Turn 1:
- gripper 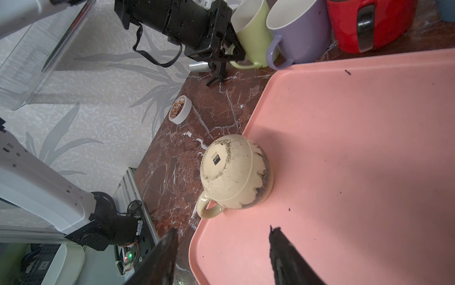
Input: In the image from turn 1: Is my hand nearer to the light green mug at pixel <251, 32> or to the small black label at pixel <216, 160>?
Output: The small black label
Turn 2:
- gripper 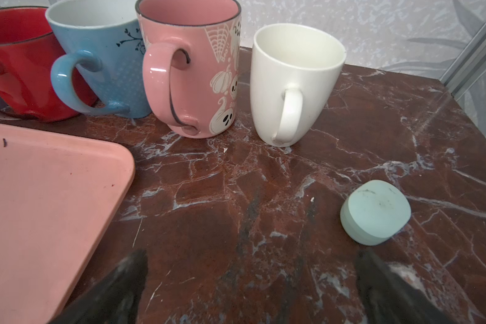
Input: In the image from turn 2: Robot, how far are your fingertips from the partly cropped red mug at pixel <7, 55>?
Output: 0.25 m
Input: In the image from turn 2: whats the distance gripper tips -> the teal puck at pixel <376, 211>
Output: 0.13 m
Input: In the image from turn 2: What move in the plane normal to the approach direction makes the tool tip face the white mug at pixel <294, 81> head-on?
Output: Right: 0.04 m, up: 0.05 m
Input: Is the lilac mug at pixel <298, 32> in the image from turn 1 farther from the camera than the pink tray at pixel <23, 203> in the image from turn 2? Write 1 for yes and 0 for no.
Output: 1
